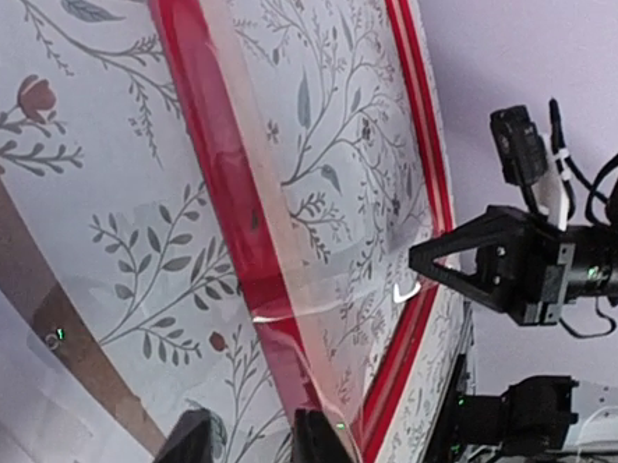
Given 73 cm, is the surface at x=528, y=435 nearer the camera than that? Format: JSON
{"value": true}
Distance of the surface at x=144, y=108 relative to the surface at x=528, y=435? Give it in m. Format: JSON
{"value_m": 0.503}
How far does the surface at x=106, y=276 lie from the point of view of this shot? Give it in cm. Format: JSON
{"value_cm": 12.1}
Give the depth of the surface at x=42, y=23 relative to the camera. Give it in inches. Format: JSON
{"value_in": 4.0}
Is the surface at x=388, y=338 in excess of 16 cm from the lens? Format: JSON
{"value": true}
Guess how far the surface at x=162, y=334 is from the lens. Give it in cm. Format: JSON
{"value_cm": 14.0}
